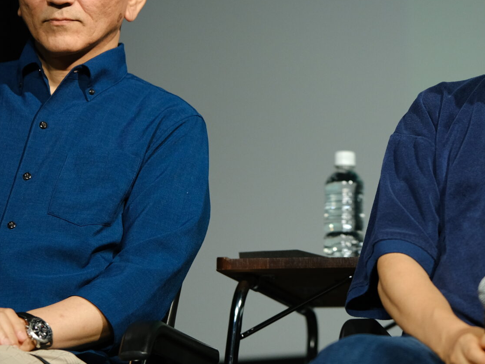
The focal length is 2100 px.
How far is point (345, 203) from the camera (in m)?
7.07
